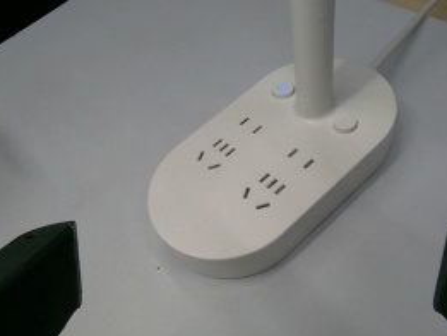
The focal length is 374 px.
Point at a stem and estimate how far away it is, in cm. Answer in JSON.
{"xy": [310, 52], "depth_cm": 19.8}
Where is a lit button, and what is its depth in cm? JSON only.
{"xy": [283, 88], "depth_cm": 25.4}
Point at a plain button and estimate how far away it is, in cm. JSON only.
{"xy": [343, 126], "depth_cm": 22.5}
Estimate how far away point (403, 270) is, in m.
0.204
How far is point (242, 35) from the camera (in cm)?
34.8
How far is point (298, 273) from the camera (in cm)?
21.7
